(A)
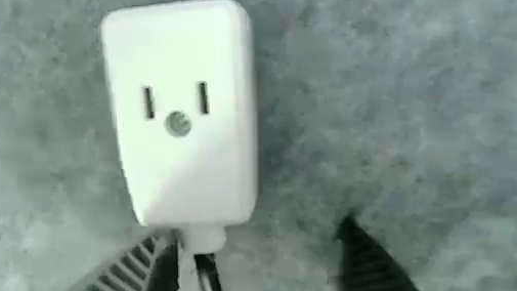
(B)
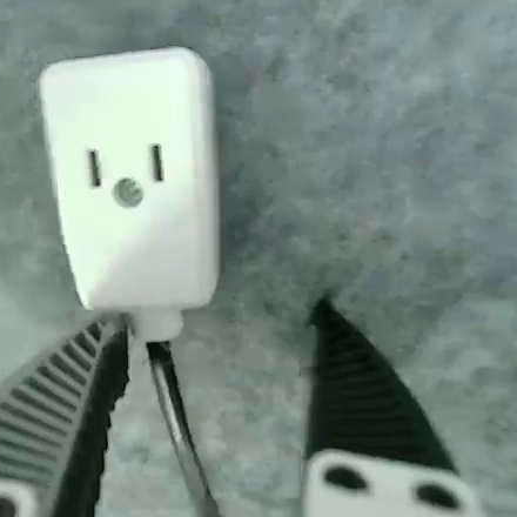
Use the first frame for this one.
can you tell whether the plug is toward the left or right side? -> Left.
